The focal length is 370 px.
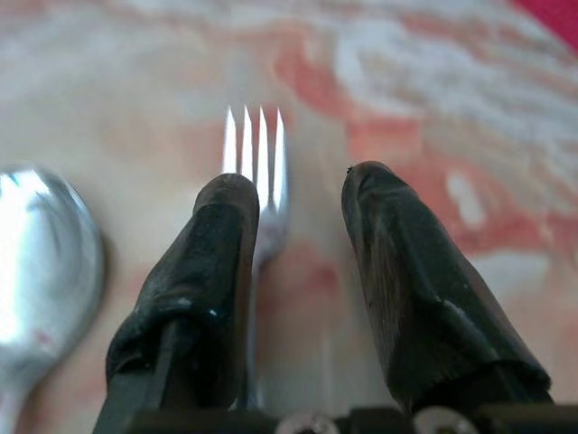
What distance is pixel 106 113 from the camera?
16.1 cm

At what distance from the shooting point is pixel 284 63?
0.659ft

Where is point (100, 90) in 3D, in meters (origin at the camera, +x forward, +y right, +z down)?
(0.170, -0.088, -0.057)

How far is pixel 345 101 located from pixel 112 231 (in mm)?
128

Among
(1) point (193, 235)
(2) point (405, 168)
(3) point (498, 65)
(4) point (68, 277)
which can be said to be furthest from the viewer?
(3) point (498, 65)

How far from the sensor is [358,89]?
7.73 inches

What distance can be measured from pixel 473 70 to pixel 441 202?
0.119 m

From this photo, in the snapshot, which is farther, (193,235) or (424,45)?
(424,45)

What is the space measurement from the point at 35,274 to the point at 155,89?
0.107 meters

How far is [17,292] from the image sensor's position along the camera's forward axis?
0.311ft

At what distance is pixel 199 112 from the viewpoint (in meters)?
0.167

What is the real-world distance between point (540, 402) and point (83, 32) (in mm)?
240

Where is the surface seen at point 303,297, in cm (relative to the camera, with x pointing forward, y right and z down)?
(11.3, 0.5, 2.6)

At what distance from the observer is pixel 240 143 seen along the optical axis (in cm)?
15.7

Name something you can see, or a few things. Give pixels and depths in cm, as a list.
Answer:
- fork (261, 172): 14.7 cm

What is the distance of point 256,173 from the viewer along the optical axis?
5.74 inches

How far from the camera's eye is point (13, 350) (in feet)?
0.291

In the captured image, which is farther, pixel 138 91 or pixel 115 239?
pixel 138 91
